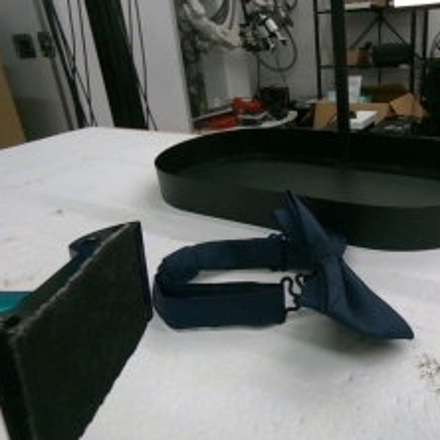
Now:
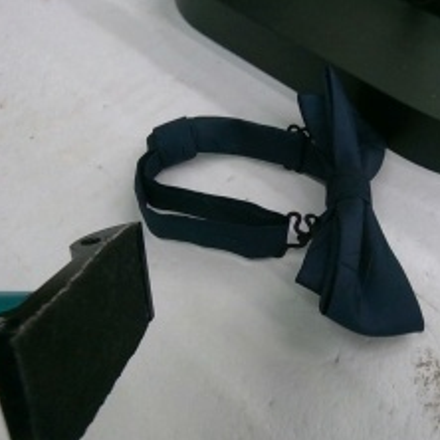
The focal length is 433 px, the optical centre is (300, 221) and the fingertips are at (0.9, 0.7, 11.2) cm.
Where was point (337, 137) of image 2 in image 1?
[307, 226]
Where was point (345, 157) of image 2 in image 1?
[315, 236]
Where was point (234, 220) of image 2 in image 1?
[238, 292]
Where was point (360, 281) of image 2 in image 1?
[349, 304]
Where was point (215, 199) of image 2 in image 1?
[220, 286]
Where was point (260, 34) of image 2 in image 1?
[234, 192]
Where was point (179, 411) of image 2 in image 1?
out of view
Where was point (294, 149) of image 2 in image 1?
[276, 251]
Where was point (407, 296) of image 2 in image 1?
[391, 312]
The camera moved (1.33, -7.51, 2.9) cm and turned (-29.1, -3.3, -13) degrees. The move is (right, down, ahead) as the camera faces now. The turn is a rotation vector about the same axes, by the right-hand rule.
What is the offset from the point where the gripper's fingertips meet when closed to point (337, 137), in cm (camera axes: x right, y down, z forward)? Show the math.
Same point in image 1: (307, 226)
Lens distortion: small
With the camera's turn undone = (307, 226) rotated by (29.1, 3.3, 13) degrees = (361, -7)
Disparity in y = -7 - 137 = -144 px
Pixels from centre = -7 - 221 = -228 px
Depth = (focal length · move down - pixels from centre · move ahead) / disparity = (433 · (-7.51) - (-228) · 2.9) / (-144) = (-3251.83 - (-661.2)) / (-144) = -2590.63 / (-144) = 18.0 cm
Right of the camera = (x - centre x) · depth / focal length = (337 - 300) · 18.0 / 433 = 1.5 cm
Down from the camera = (y - centre y) · depth / focal length = (137 - 221) · 18.0 / 433 = -3.5 cm
From the fingertips = (right, down, depth) - fingertips = (1.5, -3.5, 18.0) - (0.9, 0.7, 11.2) = (0.6, -4.2, 6.8) cm
Between the fingers? no
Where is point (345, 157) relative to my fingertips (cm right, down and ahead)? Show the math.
Same point in image 1: (315, 236)
Lens distortion: small
With the camera's turn undone = (315, 236) rotated by (29.1, 3.3, 13) degrees = (367, 8)
Disparity in y = 8 - 157 = -149 px
Pixels from centre = 8 - 221 = -213 px
Depth = (focal length · move down - pixels from centre · move ahead) / disparity = (433 · (-7.51) - (-213) · 2.9) / (-149) = (-3251.83 - (-617.7)) / (-149) = -2634.13 / (-149) = 17.7 cm
Right of the camera = (x - centre x) · depth / focal length = (345 - 300) · 17.7 / 433 = 1.8 cm
Down from the camera = (y - centre y) · depth / focal length = (157 - 221) · 17.7 / 433 = -2.6 cm
From the fingertips = (right, down, depth) - fingertips = (1.8, -2.6, 17.7) - (0.9, 0.7, 11.2) = (0.9, -3.3, 6.5) cm
Between the fingers? no
